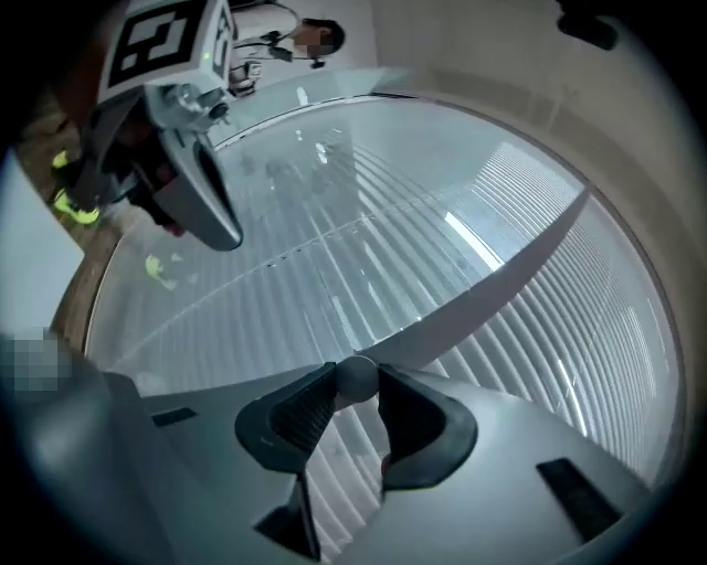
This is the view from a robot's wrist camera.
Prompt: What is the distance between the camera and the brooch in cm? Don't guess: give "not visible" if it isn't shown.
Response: not visible

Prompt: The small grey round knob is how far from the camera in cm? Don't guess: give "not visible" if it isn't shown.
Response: 10.2cm

